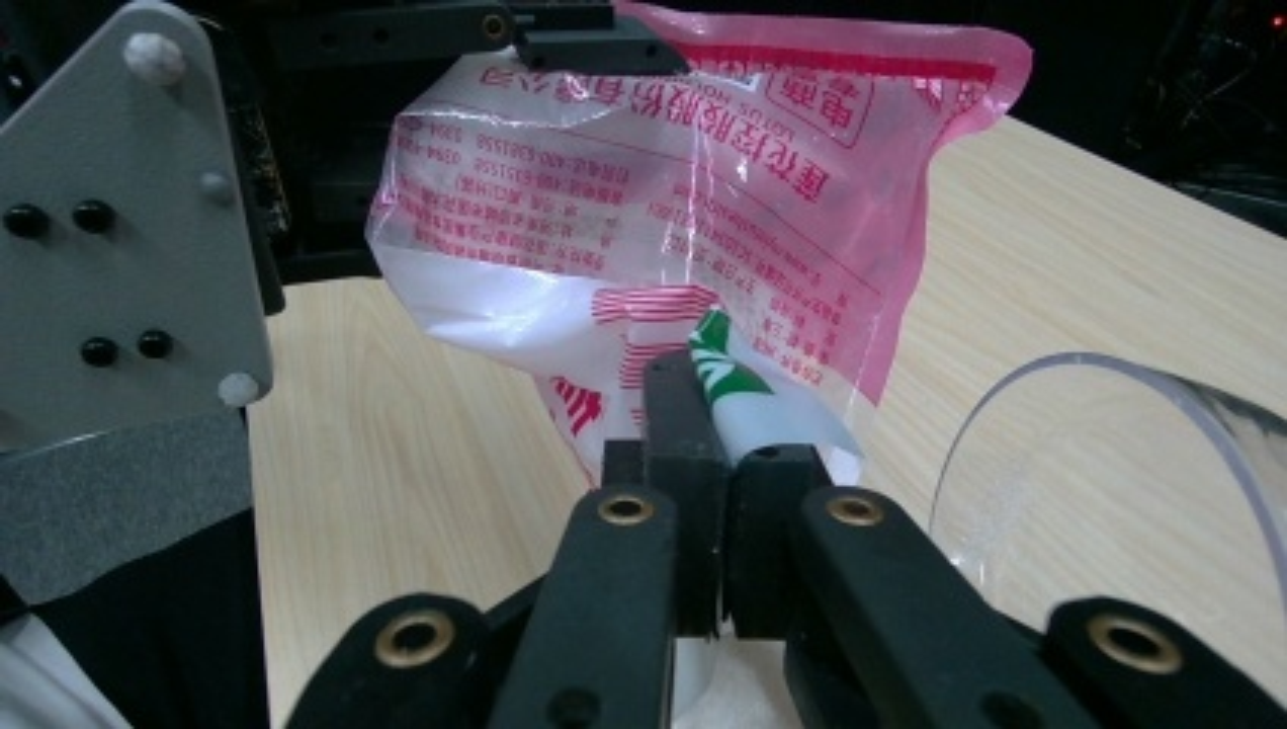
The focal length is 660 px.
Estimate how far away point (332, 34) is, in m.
0.128
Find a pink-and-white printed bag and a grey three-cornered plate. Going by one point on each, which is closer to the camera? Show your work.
Pink-and-white printed bag: at (669, 195), depth ≈ 14.8 cm
Grey three-cornered plate: at (129, 229), depth ≈ 8.6 cm
Depths: 8.6 < 14.8
Closer: grey three-cornered plate
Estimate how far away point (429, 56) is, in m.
0.136
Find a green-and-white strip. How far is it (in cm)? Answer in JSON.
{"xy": [726, 378], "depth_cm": 10.2}
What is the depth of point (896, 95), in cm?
15.7
